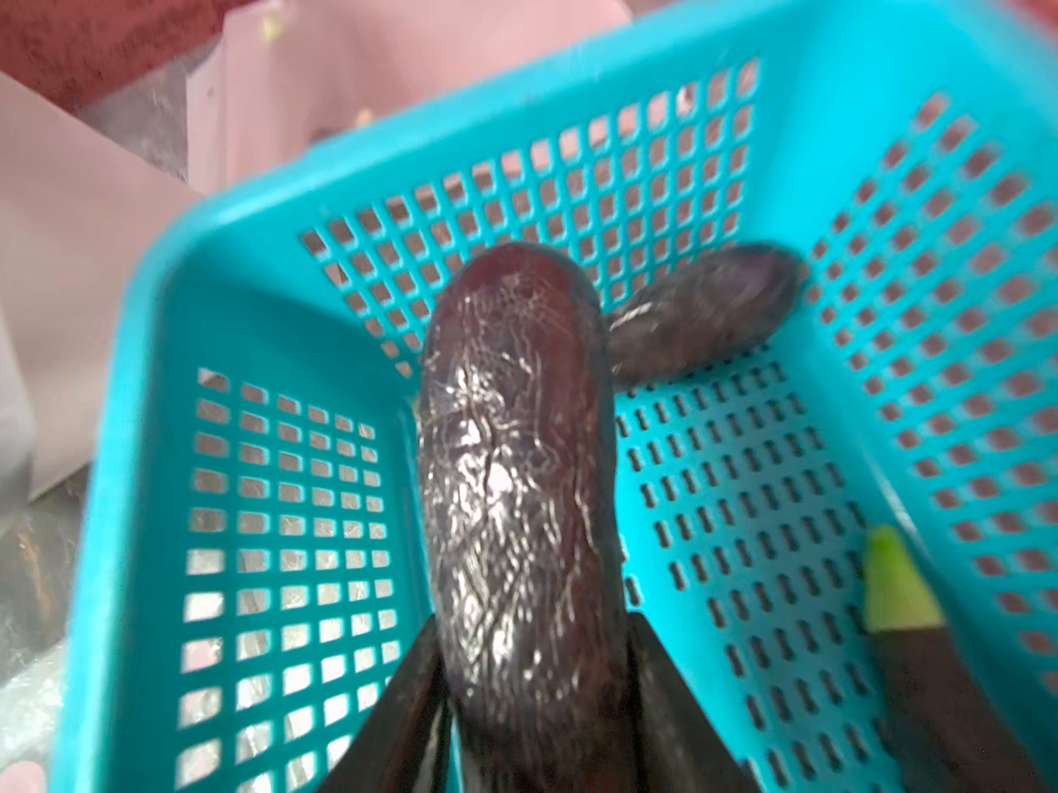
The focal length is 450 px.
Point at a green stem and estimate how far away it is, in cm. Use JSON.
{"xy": [902, 583], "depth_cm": 15.3}
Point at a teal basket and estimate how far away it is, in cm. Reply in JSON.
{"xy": [1009, 342], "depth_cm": 12.8}
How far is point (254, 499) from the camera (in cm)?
14.6
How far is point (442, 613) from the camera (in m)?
0.077
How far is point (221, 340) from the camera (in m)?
0.154
